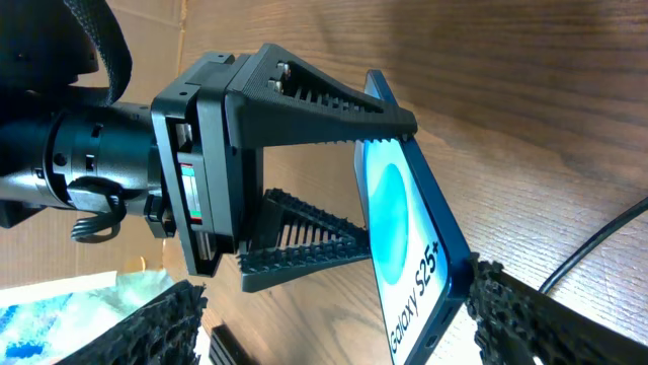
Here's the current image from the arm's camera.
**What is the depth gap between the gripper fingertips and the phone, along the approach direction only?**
2.8 cm

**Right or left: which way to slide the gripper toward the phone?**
right

